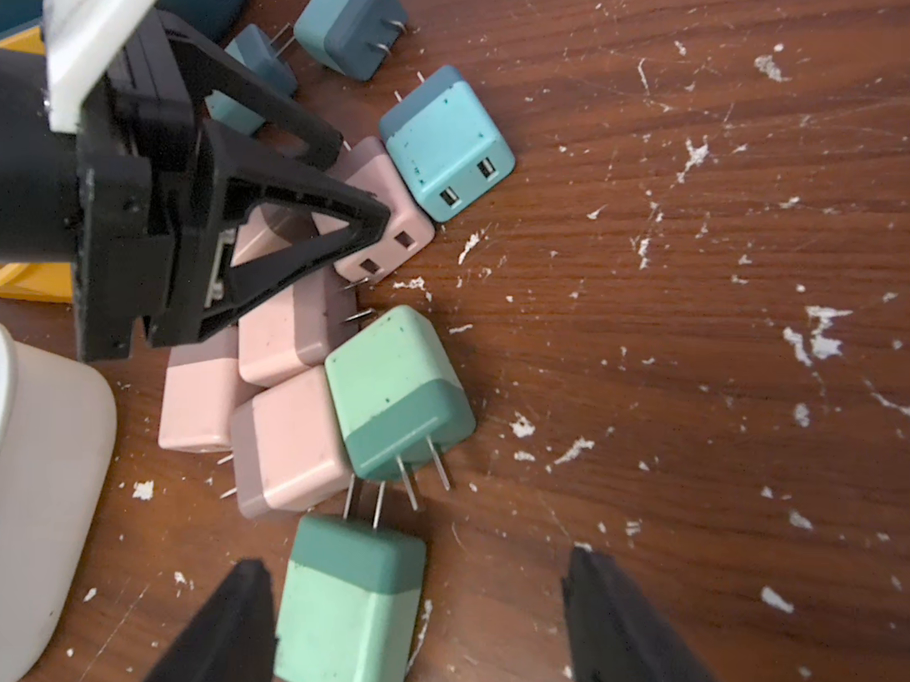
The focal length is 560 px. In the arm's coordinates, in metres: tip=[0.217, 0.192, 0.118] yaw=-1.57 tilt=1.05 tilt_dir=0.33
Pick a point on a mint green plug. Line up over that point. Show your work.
Mint green plug: pixel (346, 611)
Going straight down, the gripper lands at: (567, 598)
Error right in the picture ~ -0.063 m
Error up in the picture ~ -0.004 m
Picture right, in the arm's axes = (cos(yaw), sin(yaw)) = (cos(-1.57), sin(-1.57)) = (0.001, -1.000)
Picture up, in the arm's axes = (-sin(yaw), cos(yaw)) = (1.000, 0.001)
Move = error right * picture right + error up * picture up = -0.063 * (0.001, -1.000) + (-0.004) * (1.000, 0.001) = (-0.004, 0.063) m
New position = tip + move = (0.217, 0.192) + (-0.004, 0.063) = (0.213, 0.255) m
Distance to move = sqrt((-0.004)**2 + 0.063**2) = 0.063 m
Already lined up (within 0.02 m)? 0.063 >= 0.02, so no
